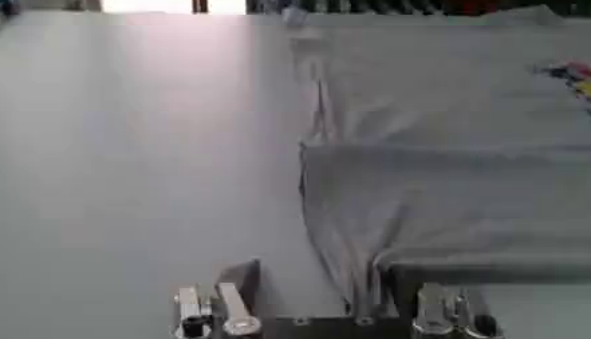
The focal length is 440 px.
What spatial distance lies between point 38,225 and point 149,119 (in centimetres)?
11.2

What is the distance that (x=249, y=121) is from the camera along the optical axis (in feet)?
1.065

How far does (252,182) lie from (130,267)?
0.087m

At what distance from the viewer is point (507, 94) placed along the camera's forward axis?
38.4 centimetres

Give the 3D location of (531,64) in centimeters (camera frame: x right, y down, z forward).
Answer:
(23.3, -10.3, 43.4)

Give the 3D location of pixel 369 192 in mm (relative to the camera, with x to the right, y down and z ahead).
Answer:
(44, 14, 267)

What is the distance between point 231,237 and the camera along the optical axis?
0.234m

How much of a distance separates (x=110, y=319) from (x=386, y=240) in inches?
5.46

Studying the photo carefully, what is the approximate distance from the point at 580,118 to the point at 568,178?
0.094 meters

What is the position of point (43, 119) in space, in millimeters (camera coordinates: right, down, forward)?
(-178, -35, 311)

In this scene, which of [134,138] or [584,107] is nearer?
[134,138]

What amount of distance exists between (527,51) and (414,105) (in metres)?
0.191

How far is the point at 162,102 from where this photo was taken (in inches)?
13.36

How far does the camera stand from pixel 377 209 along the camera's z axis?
256mm

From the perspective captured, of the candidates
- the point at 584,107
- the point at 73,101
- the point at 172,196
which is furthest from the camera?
the point at 584,107

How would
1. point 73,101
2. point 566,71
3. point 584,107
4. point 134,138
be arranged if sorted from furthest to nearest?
point 566,71 → point 584,107 → point 73,101 → point 134,138

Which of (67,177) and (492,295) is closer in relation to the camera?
(492,295)

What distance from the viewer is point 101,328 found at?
0.615ft

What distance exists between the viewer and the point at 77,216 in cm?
23.9

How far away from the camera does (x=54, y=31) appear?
1.424 ft

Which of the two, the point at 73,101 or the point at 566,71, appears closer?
the point at 73,101

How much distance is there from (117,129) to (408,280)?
21.7 centimetres

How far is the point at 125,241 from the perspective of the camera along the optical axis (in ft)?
0.743
